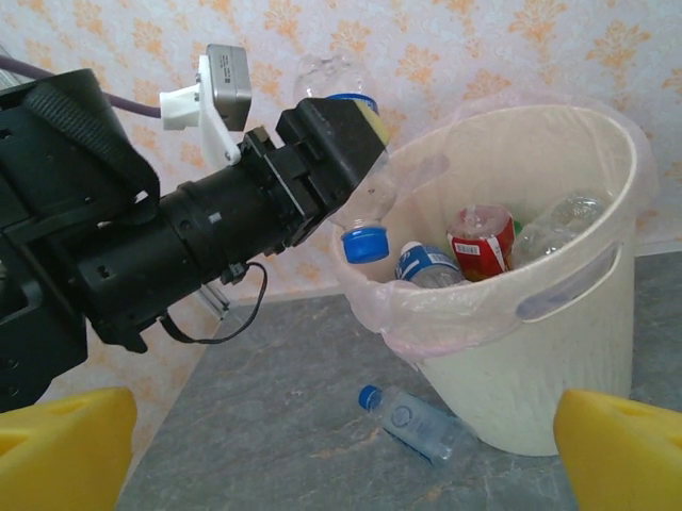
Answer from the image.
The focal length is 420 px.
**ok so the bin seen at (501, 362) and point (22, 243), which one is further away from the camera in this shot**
The bin seen at (501, 362)

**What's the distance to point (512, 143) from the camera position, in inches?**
17.9 in

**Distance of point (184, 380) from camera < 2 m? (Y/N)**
Y

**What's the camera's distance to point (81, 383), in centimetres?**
74.0 cm

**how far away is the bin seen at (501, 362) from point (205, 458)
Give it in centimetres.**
54.3 cm

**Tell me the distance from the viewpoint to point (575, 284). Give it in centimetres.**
28.7 cm

